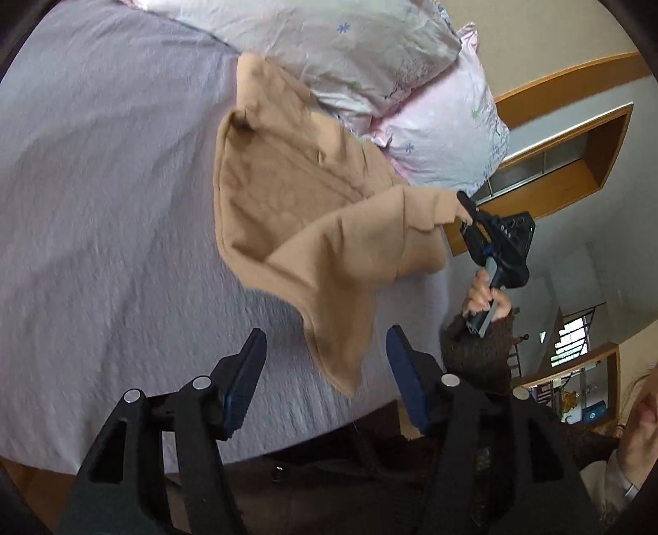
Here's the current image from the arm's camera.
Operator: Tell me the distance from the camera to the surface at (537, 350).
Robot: The camera is 289.5 cm from the surface at (537, 350).
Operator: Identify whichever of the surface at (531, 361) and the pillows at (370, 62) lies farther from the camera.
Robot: The surface at (531, 361), by depth.
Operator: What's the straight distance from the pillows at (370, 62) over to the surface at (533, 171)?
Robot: Straight line: 217.3 cm.
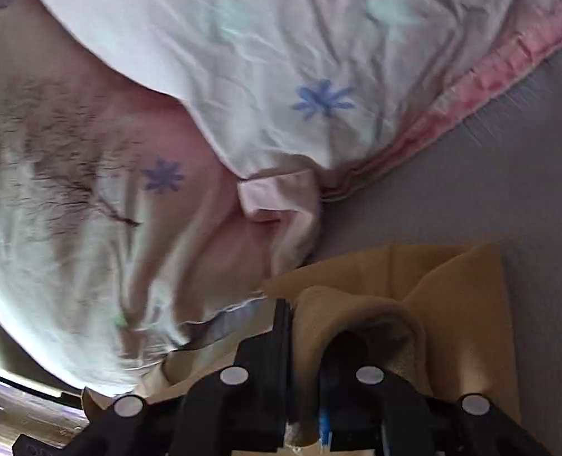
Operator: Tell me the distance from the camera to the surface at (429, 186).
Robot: The camera is 16.0 cm from the surface at (429, 186).
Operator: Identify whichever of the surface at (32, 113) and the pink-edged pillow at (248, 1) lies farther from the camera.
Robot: The surface at (32, 113), by depth.
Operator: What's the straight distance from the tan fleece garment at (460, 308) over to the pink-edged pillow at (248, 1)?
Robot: Straight line: 12.7 cm.
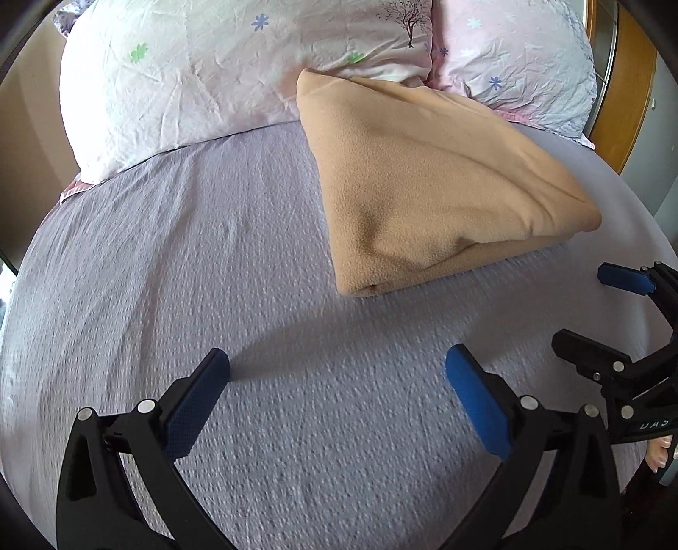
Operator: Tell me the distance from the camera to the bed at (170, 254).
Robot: The camera is 14.8 cm from the bed at (170, 254).
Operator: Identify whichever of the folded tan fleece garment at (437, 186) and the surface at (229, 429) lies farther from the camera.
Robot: The folded tan fleece garment at (437, 186), by depth.
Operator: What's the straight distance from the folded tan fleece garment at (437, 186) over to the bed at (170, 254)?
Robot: Straight line: 16.6 cm.
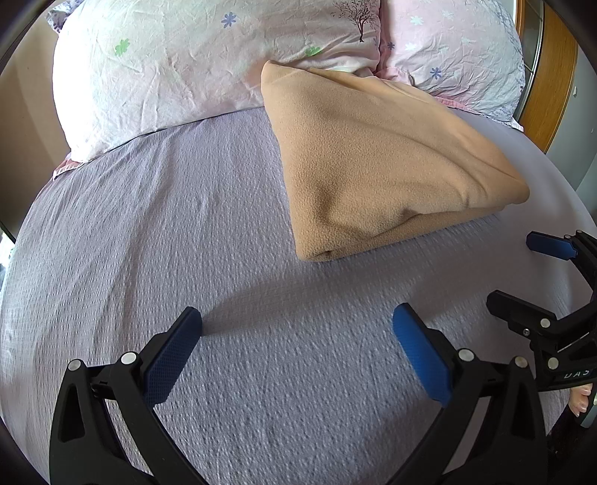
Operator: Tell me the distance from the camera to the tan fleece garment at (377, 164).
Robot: The camera is 11.9 cm from the tan fleece garment at (377, 164).
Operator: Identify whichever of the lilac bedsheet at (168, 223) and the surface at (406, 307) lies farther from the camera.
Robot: The lilac bedsheet at (168, 223), by depth.
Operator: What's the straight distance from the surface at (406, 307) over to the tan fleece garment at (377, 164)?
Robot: Straight line: 7.8 cm.
